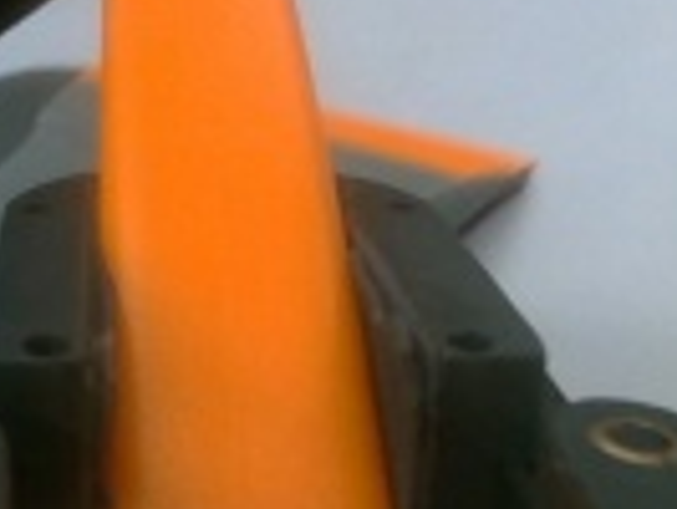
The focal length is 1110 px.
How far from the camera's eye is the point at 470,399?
0.075 meters

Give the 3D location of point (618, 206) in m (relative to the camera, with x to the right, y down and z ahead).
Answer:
(0.060, -0.011, 0.261)

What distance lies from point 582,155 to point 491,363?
0.210 meters

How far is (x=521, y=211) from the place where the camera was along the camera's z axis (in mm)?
268

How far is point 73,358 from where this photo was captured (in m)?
0.070

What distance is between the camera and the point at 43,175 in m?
0.341

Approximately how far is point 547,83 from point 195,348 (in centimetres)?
24.0

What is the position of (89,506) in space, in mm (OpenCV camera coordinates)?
(-17, 17, 73)

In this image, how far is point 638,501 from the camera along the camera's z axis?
6.7 cm

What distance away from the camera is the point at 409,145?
296mm

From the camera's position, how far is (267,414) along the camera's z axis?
0.077 metres

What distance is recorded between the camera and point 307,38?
36.4cm

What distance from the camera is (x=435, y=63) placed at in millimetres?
329

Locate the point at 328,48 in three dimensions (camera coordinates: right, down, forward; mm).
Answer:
(-4, -65, 355)
